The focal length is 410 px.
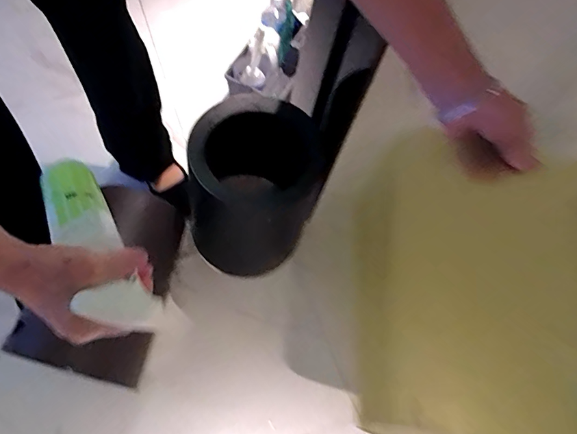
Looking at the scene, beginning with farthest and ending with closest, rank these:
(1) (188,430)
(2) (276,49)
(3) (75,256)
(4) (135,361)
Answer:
(2) (276,49) > (1) (188,430) > (4) (135,361) > (3) (75,256)

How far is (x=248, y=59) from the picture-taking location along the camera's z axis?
102.6cm

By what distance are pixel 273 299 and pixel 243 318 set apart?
79 millimetres

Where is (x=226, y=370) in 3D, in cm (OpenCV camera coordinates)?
(-13.3, 31.8, 87.4)

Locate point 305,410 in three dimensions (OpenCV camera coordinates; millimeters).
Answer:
(31, 386, 865)

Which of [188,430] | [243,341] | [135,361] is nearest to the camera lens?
[135,361]

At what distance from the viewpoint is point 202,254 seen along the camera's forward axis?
0.961m

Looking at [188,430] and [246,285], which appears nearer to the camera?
[188,430]

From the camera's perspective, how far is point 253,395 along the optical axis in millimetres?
863

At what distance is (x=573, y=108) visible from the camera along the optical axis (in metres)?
1.102

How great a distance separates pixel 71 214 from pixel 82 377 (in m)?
0.569

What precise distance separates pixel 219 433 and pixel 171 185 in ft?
1.807

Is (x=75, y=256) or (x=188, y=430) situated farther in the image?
(x=188, y=430)

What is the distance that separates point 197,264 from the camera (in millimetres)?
947

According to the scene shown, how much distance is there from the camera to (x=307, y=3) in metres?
1.155

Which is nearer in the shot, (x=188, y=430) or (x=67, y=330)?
(x=67, y=330)

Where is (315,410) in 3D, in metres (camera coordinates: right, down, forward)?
(0.050, 0.385, 0.866)

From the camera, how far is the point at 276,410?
0.857m

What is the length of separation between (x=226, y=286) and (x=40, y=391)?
430 millimetres

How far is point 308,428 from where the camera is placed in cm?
85.4

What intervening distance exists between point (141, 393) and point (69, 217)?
0.553 metres

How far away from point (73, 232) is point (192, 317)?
555 millimetres

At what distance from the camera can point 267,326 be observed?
922mm
